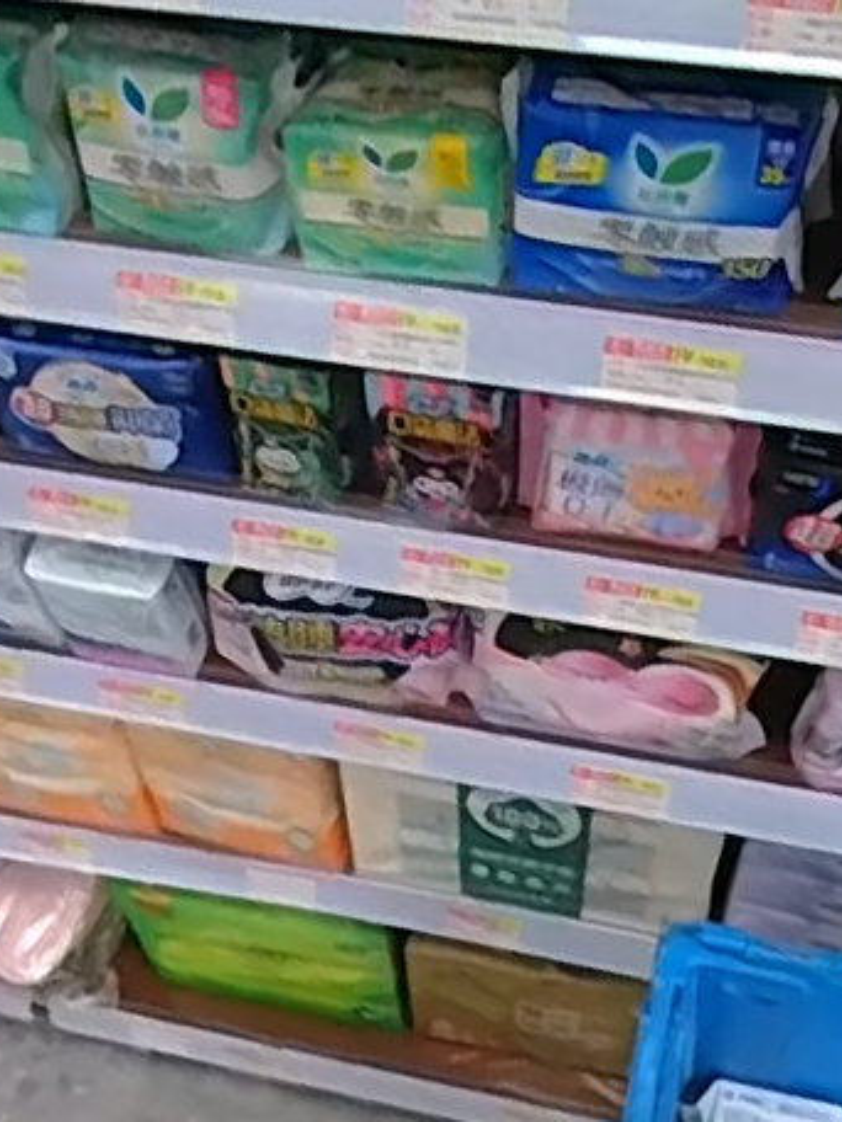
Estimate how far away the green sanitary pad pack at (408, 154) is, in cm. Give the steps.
Endpoints: (396, 56), (396, 280)
Actual size ~ 10.4 cm
Apparent size = 280 - 56 = 224 px
Focal length ~ 1380 px
Depth = focal length * actual size / apparent size = 1380 * 10.4 / 224 = 64.1 cm
